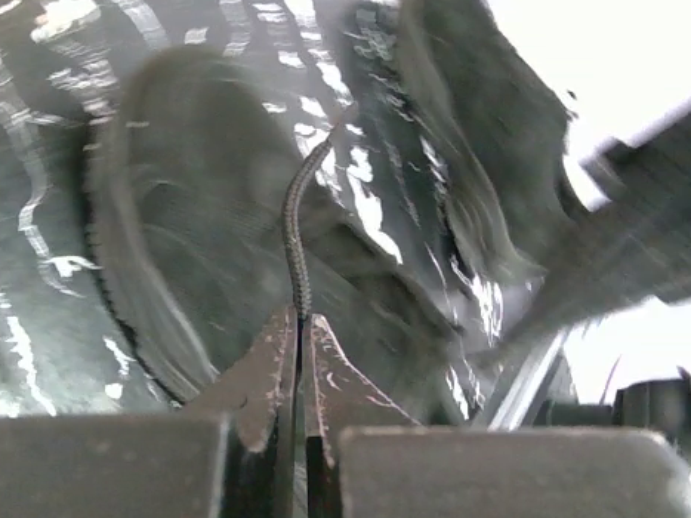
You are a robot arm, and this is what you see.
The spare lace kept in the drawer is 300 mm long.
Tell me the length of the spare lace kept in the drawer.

300 mm

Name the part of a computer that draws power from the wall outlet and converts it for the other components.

The power supply unit

Find the distance between the blurred shoe at (184, 240) and pixel (617, 301). (in centimetres) Return JSON.

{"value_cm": 15.9}

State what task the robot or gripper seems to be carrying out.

It seems to be handling a shoelace, holding it by one end.

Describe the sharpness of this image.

Partly motion-blurred

From the camera's point of view, is pixel (96, 181) or pixel (631, 24) farther away? Return JSON.

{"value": "pixel (631, 24)"}

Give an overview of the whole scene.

Pointed gripper jaws pinch a dark braided cord above a dark shoe, with what looks like another shoe at the upper right. They rest on a dark, shiny, wrinkled surface, and a blurred dark mechanical arm reaches in from the right. Bright white areas show at the right side.

